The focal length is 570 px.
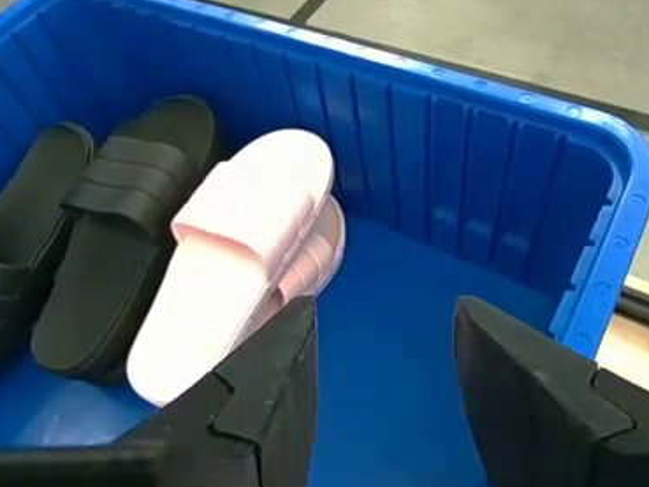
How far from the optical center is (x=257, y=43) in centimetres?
47.0

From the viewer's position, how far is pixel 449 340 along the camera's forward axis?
19.65 inches

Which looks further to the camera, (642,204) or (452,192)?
(452,192)

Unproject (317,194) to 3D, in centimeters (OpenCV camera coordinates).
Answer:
(-0.5, -4.1, 47.8)

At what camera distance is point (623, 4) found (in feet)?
6.579

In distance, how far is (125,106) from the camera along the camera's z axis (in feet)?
2.127

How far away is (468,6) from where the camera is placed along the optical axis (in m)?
2.142

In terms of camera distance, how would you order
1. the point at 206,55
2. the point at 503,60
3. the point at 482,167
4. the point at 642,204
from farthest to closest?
the point at 503,60, the point at 206,55, the point at 482,167, the point at 642,204

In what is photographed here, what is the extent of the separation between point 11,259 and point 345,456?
13.48 inches

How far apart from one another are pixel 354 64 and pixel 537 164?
154 millimetres

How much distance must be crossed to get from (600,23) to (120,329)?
6.777 feet

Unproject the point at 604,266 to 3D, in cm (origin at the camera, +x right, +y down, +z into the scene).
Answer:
(15.0, 1.2, 30.2)

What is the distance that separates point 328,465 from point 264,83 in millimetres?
322

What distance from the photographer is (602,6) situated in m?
2.017

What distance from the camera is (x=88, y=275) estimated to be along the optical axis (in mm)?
506

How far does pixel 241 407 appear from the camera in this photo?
0.065 metres

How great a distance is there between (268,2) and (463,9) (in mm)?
805

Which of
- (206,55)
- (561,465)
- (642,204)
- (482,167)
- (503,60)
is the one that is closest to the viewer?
(561,465)

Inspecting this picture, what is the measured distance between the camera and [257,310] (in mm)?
467

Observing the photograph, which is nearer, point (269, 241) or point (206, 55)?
point (269, 241)

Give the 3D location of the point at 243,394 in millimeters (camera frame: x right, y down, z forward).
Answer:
(-9, 18, 68)
